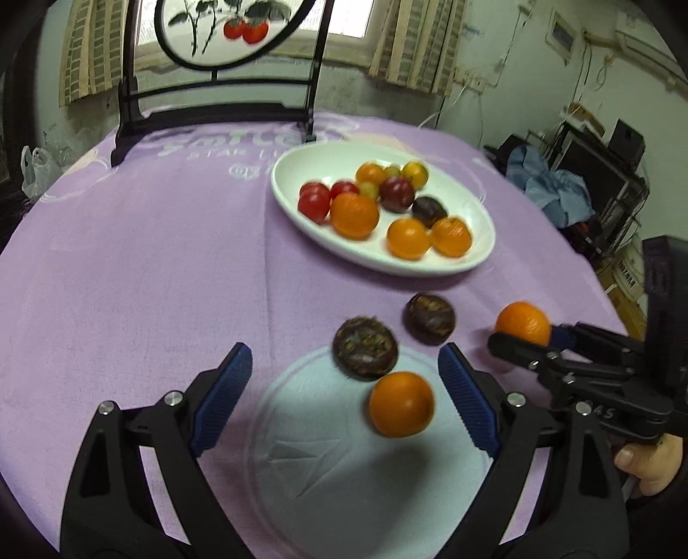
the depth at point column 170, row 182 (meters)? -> It's roughly 0.254 m from the lens.
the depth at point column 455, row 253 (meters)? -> It's roughly 0.238 m from the lens.
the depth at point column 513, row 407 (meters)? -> It's roughly 0.064 m from the lens.
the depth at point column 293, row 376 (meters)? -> It's roughly 0.150 m from the lens.
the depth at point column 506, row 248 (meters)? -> It's roughly 0.291 m from the lens.
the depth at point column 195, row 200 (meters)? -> It's roughly 0.239 m from the lens.
